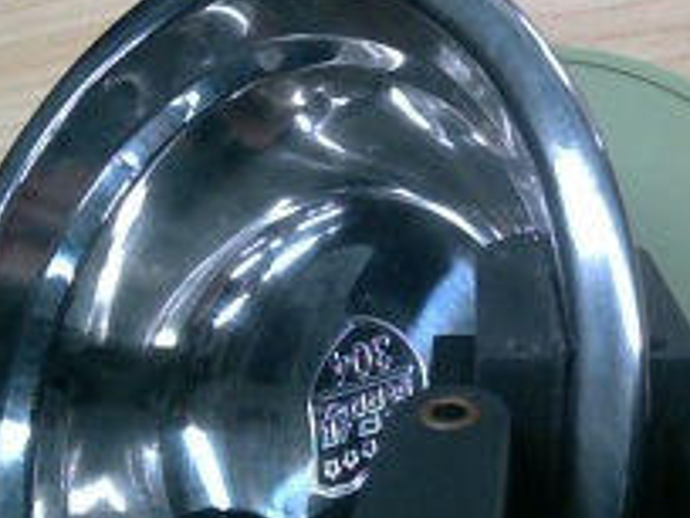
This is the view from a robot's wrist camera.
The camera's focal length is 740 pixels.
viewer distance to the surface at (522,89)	8.8 cm.
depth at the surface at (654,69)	13.6 cm.
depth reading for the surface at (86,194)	18.8 cm.
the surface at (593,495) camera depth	7.1 cm.
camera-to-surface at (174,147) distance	18.5 cm.
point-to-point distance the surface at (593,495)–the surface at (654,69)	9.6 cm.
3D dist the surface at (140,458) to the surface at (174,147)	7.4 cm.
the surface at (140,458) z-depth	18.6 cm.
